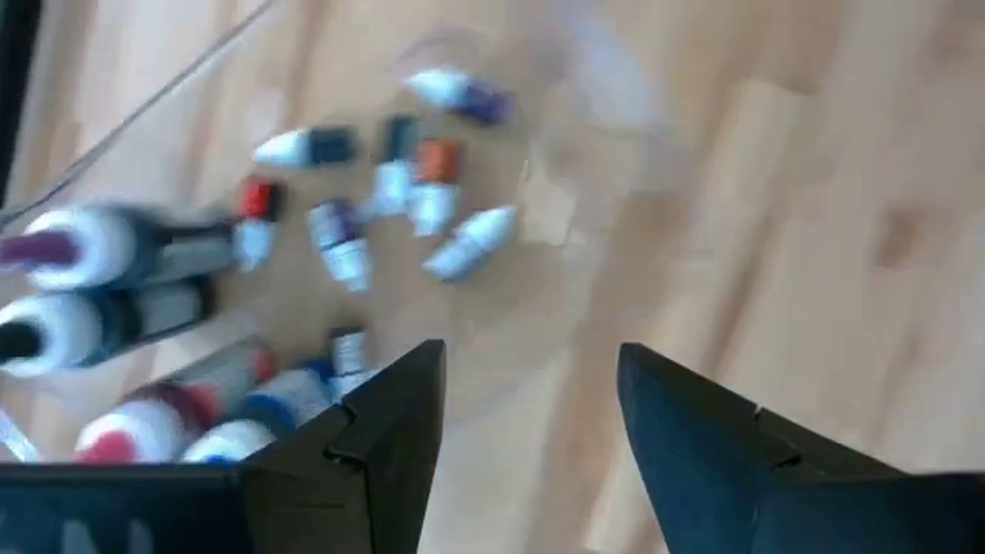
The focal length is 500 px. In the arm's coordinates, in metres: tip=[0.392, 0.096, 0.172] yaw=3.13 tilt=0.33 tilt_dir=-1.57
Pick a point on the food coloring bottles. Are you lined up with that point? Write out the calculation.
Food coloring bottles: at (331, 231)
Where the gripper would land: (518, 311)
Error right in the picture ≈ -0.096 m
Error up in the picture ≈ 0.042 m
Picture right, in the arm's axes = (cos(yaw), sin(yaw)) = (cos(3.13), sin(3.13)) = (-1.000, 0.012)
Picture up, in the arm's axes = (-sin(yaw), cos(yaw)) = (-0.012, -1.000)
Move = error right × picture right + error up × picture up = -0.096 × (-1.000, 0.012) + 0.042 × (-0.012, -1.000) = (0.095, -0.043) m
Target = tip + move = (0.392, 0.096) + (0.095, -0.043) = (0.487, 0.053) m
Distance to move = √(0.095² + (-0.043)²) = 0.104 m
Lined up (within 0.02 m)? 0.104 ≥ 0.02, so no
